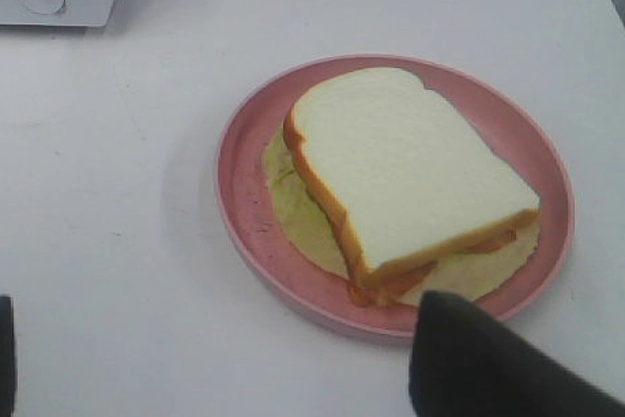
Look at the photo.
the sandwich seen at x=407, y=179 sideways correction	11.4 centimeters to the right
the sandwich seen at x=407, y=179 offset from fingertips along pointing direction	24.9 centimeters
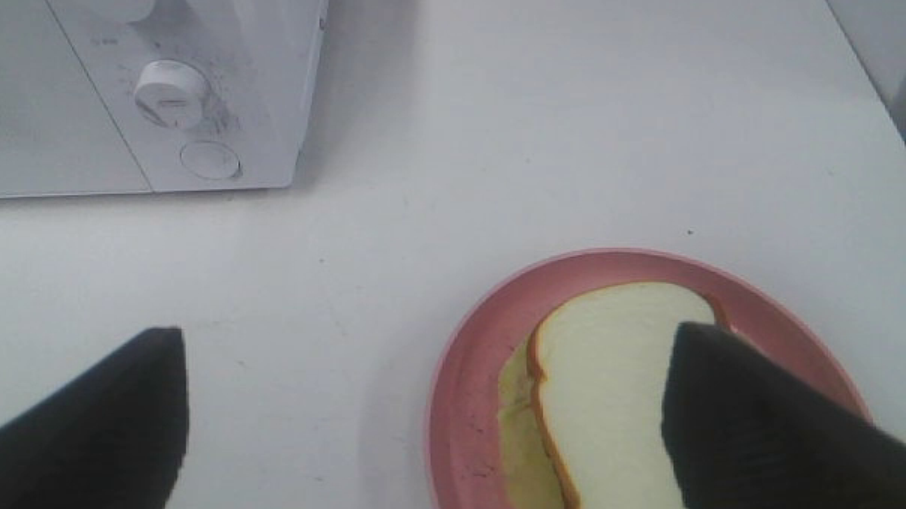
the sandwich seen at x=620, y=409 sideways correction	9.2 centimeters to the right
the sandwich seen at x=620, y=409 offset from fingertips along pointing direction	18.0 centimeters
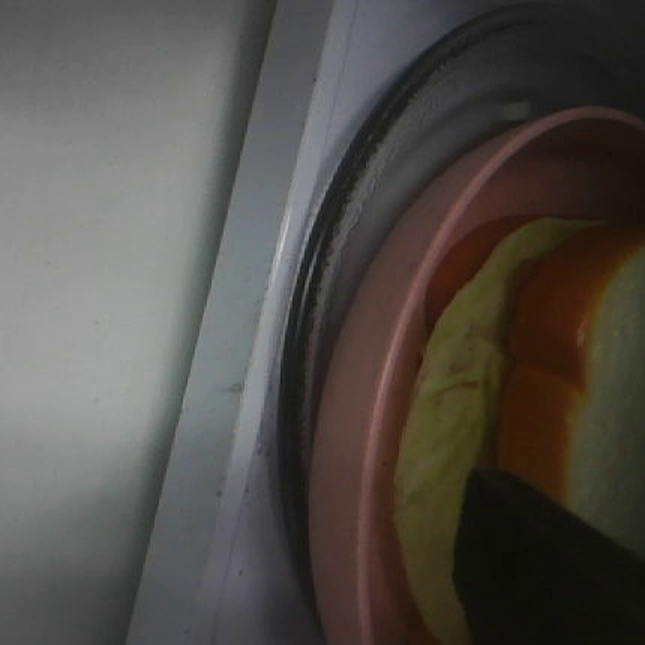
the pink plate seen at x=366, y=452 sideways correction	3.6 centimeters to the right
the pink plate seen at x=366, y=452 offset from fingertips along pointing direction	5.0 centimeters
